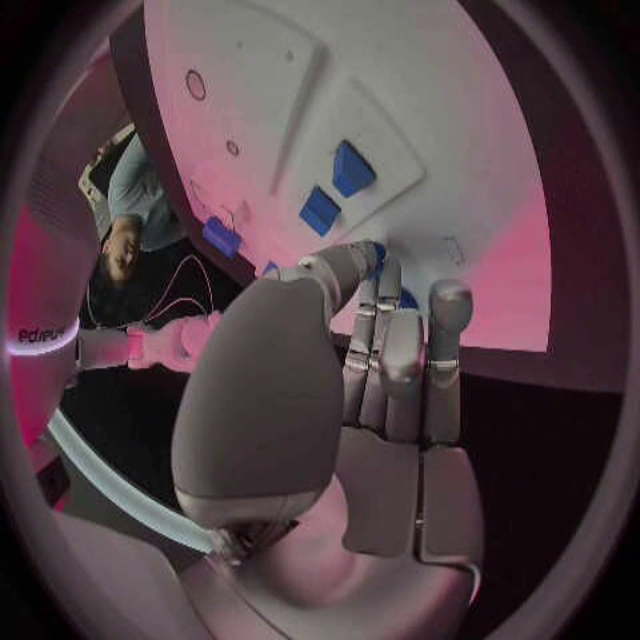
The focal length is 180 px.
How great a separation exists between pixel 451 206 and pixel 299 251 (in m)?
0.164

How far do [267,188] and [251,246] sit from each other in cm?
15.1

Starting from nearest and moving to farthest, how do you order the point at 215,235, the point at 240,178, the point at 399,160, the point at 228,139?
the point at 399,160 → the point at 228,139 → the point at 240,178 → the point at 215,235

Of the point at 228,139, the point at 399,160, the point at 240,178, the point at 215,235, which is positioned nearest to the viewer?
the point at 399,160

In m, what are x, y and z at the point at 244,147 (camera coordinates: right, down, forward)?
(-0.058, -0.105, 0.105)

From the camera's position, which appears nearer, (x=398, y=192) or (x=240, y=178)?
(x=398, y=192)

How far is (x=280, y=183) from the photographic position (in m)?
0.133

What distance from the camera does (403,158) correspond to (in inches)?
2.73

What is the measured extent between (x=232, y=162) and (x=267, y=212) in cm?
5.9

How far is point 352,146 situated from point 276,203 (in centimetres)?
10.0

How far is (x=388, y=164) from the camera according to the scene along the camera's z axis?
0.246ft

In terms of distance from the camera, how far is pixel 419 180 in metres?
0.079

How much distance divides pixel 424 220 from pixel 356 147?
0.055 meters

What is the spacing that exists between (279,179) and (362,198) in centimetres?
7.3

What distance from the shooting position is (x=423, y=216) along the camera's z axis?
0.309 ft

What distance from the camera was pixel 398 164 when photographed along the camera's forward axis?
72 millimetres

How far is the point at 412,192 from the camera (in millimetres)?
87

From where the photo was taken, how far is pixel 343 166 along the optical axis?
3.00 inches

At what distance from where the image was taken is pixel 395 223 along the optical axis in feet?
0.364

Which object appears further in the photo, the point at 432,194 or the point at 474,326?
the point at 474,326

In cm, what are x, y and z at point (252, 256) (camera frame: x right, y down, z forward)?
(-12.5, -9.3, 30.5)

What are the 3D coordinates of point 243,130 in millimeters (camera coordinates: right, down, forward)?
(-54, -106, 91)
